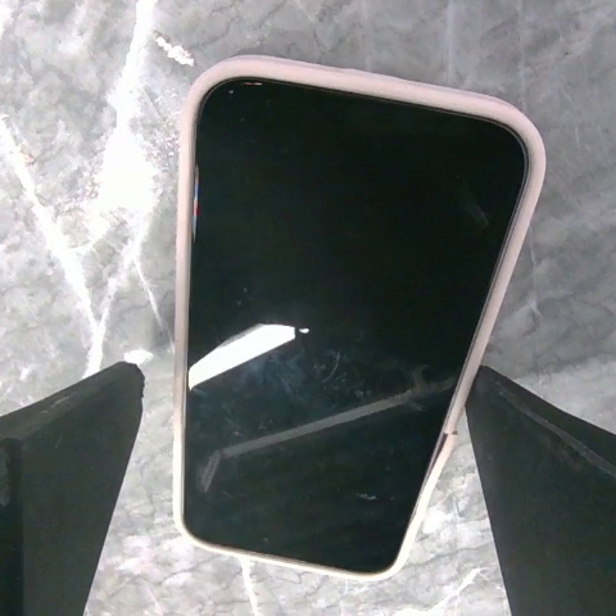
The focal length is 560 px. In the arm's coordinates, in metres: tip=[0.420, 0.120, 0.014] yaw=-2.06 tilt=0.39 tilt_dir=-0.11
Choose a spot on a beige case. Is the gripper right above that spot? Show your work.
Beige case: pixel (249, 67)
Where the gripper would land: (300, 375)
Error right in the image: about -0.008 m
Error up in the image: about 0.077 m
Image right, in the arm's axes = (cos(yaw), sin(yaw)) = (cos(-2.06), sin(-2.06)) = (-0.470, -0.883)
Image up, in the arm's axes = (-sin(yaw), cos(yaw)) = (0.883, -0.470)
Move = error right * image right + error up * image up = -0.008 * (-0.470, -0.883) + 0.077 * (0.883, -0.470) = (0.072, -0.029) m
Goal = tip + move = (0.420, 0.120) + (0.072, -0.029) = (0.492, 0.091) m
Length of the move = sqrt(0.072^2 + (-0.029)^2) = 0.078 m
Lined up (within 0.02 m)? 0.078 >= 0.02, so no
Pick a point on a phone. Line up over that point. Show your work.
Phone: pixel (362, 173)
Where the gripper would land: (300, 375)
Error right in the image: about 0.016 m
Error up in the image: about 0.056 m
Image right, in the arm's axes = (cos(yaw), sin(yaw)) = (cos(-2.06), sin(-2.06)) = (-0.470, -0.883)
Image up, in the arm's axes = (-sin(yaw), cos(yaw)) = (0.883, -0.470)
Move = error right * image right + error up * image up = 0.016 * (-0.470, -0.883) + 0.056 * (0.883, -0.470) = (0.042, -0.040) m
Goal = tip + move = (0.420, 0.120) + (0.042, -0.040) = (0.462, 0.080) m
Length of the move = sqrt(0.042^2 + (-0.040)^2) = 0.058 m
Lined up to begin with (within 0.02 m)? 0.058 >= 0.02, so no
